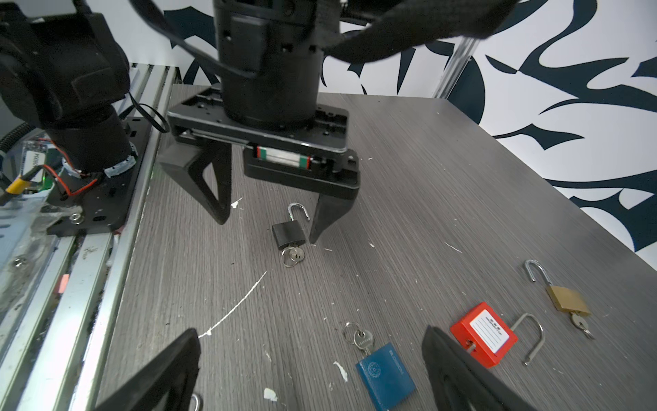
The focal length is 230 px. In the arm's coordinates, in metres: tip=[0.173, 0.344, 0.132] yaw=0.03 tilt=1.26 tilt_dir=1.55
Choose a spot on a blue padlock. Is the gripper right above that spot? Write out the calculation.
Blue padlock: pixel (385, 377)
Going straight down, the gripper lands at: (285, 394)
Offset right in the image ≈ 0.080 m
Offset up in the image ≈ 0.009 m
Image right, in the arm's axes = (cos(yaw), sin(yaw)) = (cos(0.03), sin(0.03)) = (1.000, 0.030)
Image up, in the arm's axes = (-sin(yaw), cos(yaw)) = (-0.030, 1.000)
Move = offset right * image right + offset up * image up = 0.080 * (1.000, 0.030) + 0.009 * (-0.030, 1.000) = (0.080, 0.011) m
Goal = tip + move = (0.173, 0.344) + (0.080, 0.011) = (0.253, 0.355) m
Length of the move = sqrt(0.080^2 + 0.011^2) = 0.081 m
Lined up (within 0.02 m)? 0.081 >= 0.02, so no
